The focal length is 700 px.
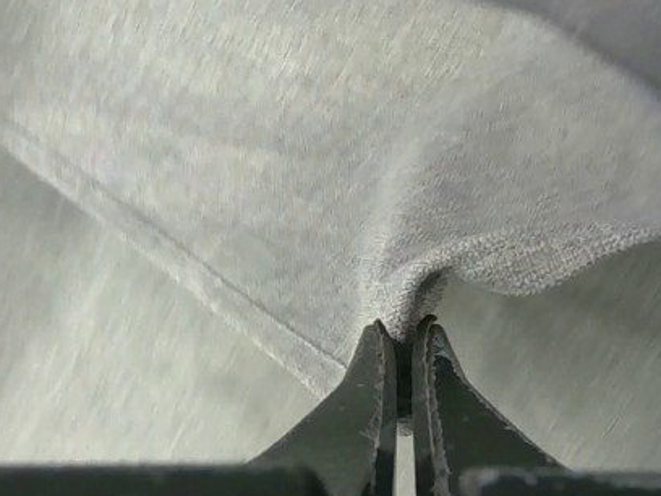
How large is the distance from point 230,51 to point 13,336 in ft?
0.59

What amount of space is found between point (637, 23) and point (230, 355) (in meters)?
0.20

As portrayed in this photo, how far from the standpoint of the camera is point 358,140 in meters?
0.26

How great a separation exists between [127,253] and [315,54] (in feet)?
0.42

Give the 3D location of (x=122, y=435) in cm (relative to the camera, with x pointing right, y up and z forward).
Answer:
(-8.6, -7.9, 30.6)

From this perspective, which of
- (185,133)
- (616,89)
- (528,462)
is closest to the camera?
(528,462)

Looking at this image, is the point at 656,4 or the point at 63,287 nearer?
the point at 656,4

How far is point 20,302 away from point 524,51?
0.871 feet

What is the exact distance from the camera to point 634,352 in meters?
0.21

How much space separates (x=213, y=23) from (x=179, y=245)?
91 mm

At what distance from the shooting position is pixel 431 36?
0.848 ft

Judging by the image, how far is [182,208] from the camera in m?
0.28

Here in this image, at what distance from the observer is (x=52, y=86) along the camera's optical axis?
313mm

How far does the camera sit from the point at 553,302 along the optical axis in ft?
0.75

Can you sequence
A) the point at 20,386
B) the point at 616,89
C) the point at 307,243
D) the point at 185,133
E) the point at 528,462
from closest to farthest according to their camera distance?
1. the point at 528,462
2. the point at 616,89
3. the point at 307,243
4. the point at 185,133
5. the point at 20,386

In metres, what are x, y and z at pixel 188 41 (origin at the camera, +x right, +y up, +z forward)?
(-0.056, 0.083, 0.293)

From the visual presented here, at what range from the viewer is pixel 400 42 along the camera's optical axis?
26.2cm

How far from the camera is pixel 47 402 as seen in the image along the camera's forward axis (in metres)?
0.33

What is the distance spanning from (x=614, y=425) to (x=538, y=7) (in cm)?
15.5

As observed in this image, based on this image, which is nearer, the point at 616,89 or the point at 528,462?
the point at 528,462

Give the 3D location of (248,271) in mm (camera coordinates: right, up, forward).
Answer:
(-29, -9, 264)

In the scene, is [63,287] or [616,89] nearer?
[616,89]

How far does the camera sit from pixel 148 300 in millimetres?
318
